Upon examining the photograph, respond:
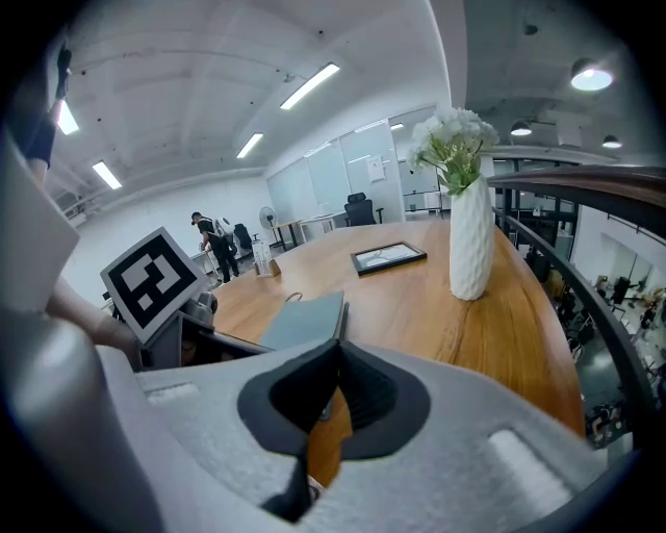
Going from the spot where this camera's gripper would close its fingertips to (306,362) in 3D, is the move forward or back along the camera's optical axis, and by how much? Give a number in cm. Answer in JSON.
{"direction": "back", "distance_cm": 3.5}

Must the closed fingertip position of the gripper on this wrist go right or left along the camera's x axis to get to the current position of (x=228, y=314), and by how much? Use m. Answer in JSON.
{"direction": "left", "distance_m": 0.302}

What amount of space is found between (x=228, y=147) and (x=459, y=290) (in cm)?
600.2

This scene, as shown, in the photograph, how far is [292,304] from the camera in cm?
35.4

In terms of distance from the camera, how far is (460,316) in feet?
0.680

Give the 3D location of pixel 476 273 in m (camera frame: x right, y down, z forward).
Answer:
(0.220, 0.015, 0.200)

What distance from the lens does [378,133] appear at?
2.587m

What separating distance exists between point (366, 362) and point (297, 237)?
5026 millimetres

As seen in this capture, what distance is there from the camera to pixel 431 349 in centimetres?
17.9

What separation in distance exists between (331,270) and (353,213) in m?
2.536

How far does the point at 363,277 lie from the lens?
41.4 centimetres

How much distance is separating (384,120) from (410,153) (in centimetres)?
355.1

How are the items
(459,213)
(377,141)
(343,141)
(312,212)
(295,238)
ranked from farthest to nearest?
(295,238), (312,212), (343,141), (377,141), (459,213)

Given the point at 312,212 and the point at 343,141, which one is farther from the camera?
the point at 312,212

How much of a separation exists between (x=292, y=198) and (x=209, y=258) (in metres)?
3.043

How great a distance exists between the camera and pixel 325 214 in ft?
10.972

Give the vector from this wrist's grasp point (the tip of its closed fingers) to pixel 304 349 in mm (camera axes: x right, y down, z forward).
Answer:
(-12, -2, -20)

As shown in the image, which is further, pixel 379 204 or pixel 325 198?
pixel 325 198

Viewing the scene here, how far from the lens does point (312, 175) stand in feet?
12.642

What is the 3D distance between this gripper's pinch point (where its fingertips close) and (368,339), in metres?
0.149

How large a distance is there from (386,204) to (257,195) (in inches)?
174.89

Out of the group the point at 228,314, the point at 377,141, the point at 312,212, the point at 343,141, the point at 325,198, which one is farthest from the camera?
the point at 312,212

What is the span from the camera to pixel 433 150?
171 millimetres

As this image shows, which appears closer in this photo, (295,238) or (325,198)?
(325,198)

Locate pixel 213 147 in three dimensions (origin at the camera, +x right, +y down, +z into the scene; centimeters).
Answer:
(-343.8, -327.9, 316.2)

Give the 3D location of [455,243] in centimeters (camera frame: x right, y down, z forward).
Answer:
(19.3, -3.3, 21.9)

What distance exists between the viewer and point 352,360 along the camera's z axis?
8.4 centimetres
